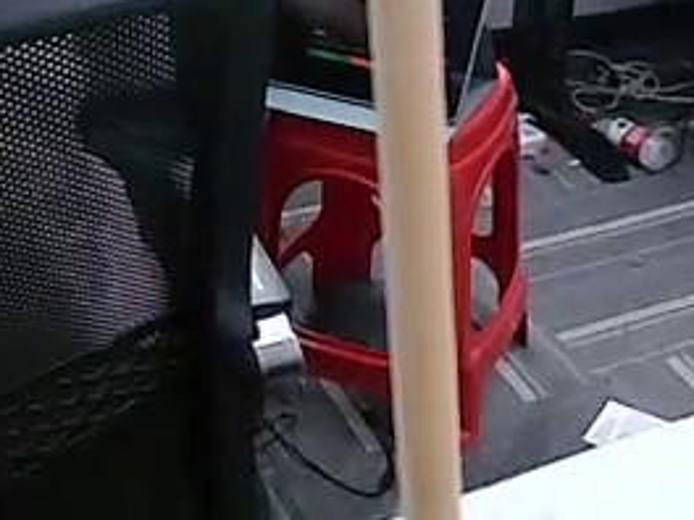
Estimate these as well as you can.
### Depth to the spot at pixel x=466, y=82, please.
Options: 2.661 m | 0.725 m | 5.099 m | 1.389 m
1.389 m

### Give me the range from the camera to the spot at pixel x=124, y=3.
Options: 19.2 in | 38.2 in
19.2 in

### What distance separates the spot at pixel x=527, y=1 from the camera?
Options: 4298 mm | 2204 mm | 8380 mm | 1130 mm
2204 mm

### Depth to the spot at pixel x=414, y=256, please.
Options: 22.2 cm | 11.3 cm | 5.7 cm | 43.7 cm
11.3 cm

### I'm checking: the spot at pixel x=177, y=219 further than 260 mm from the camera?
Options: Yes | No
Yes

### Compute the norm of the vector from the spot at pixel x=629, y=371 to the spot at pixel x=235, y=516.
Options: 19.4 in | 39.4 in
39.4 in

